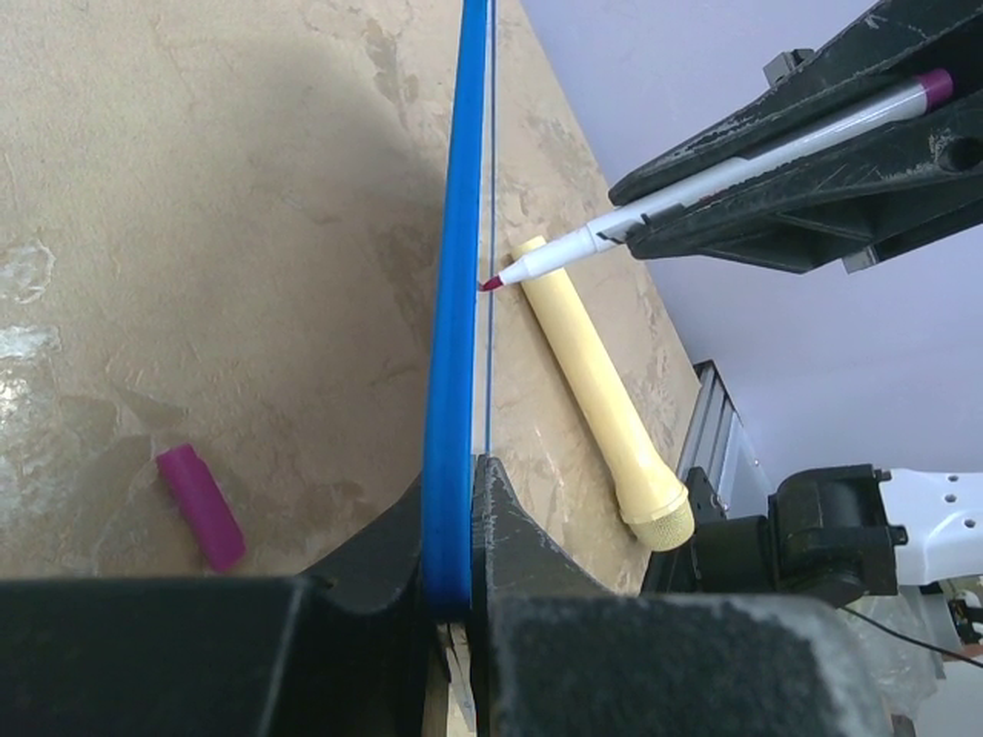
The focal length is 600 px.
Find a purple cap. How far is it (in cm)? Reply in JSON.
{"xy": [192, 484], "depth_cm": 18.9}
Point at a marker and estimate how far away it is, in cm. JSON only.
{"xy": [923, 92], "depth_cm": 14.9}
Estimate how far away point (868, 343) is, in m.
0.635
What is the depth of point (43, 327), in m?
0.175
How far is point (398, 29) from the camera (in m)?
0.384
